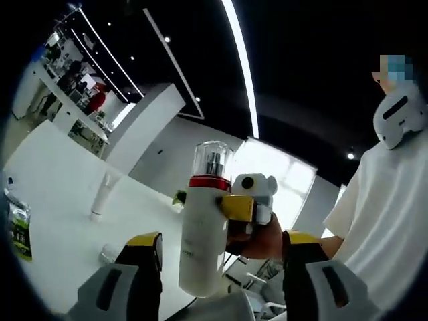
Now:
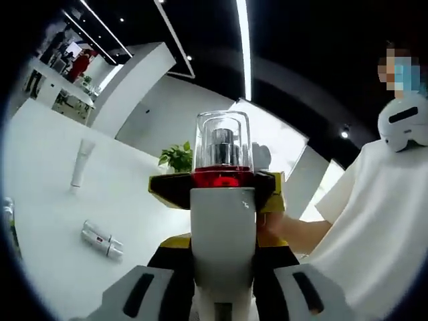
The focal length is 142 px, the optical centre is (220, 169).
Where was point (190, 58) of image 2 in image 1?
[198, 99]
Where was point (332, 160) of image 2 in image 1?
[342, 185]
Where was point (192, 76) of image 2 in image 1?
[202, 117]
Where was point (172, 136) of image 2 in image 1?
[184, 178]
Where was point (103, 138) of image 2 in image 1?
[117, 173]
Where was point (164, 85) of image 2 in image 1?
[175, 126]
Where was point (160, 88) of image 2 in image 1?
[171, 129]
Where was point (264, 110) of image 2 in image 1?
[272, 146]
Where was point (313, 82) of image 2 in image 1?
[314, 111]
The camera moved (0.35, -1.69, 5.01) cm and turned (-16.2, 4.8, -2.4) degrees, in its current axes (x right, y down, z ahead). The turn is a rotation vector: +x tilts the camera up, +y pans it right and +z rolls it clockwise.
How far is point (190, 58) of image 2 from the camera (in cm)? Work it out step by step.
Match in image 1: (198, 99)
Lens distortion: too large to triangulate
Depth by eye ≈ 213.6 cm
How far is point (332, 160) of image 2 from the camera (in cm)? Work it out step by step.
Match in image 1: (342, 185)
Lens distortion: too large to triangulate
Depth by eye ≈ 237.3 cm
